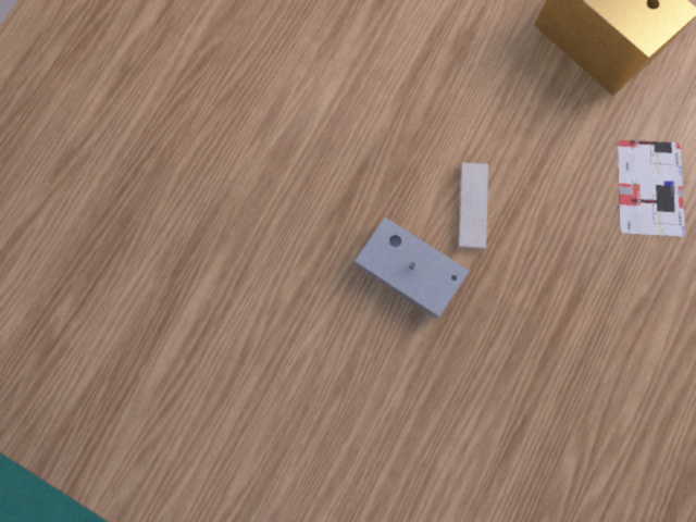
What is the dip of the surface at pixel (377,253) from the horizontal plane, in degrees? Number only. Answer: 0
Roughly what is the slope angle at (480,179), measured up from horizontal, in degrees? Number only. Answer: 0
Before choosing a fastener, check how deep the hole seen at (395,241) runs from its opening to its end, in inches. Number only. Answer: 0.4
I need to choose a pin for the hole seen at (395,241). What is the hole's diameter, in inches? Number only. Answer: 0.4
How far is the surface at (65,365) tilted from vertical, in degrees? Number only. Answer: 90
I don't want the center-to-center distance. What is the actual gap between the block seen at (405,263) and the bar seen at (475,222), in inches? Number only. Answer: 0.7
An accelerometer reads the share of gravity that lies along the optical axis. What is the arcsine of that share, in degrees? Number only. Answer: 79
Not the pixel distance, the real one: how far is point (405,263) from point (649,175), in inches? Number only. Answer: 9.2
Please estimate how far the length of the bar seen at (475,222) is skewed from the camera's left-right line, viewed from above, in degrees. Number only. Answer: 86
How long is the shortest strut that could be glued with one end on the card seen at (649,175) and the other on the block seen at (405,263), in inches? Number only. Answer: 5.5
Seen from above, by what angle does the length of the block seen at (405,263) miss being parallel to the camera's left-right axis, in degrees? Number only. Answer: 34
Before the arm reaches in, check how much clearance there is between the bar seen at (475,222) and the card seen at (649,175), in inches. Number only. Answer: 4.5
